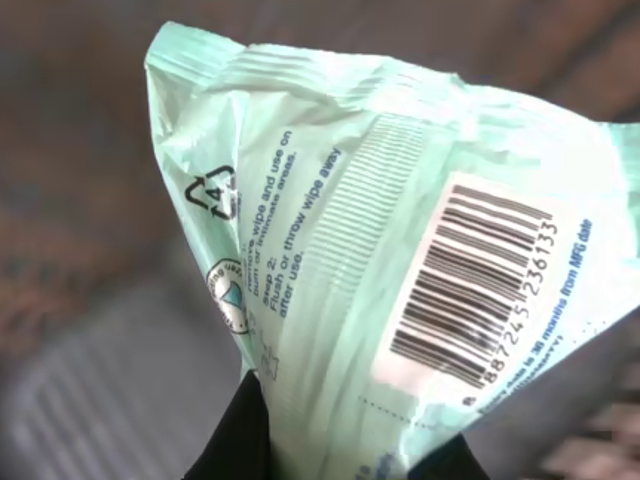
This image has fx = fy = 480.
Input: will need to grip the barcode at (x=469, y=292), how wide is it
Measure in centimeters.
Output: Probably around 1.5 cm.
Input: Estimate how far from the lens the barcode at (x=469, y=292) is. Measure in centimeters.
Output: Looks like 6.5 cm.
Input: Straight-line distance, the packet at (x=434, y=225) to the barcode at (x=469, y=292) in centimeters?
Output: About 1.1 cm.
